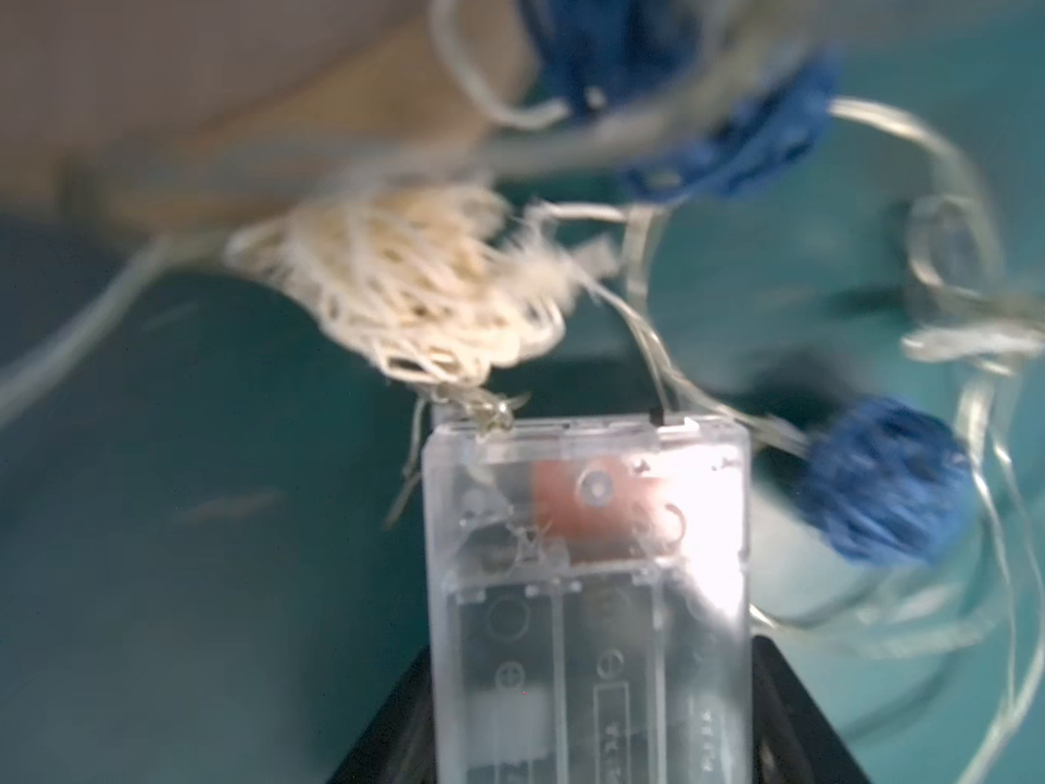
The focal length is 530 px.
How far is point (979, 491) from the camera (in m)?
0.117
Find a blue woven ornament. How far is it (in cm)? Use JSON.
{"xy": [884, 489], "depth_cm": 9.8}
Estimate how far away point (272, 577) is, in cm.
9.5
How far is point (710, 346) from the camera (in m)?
0.104
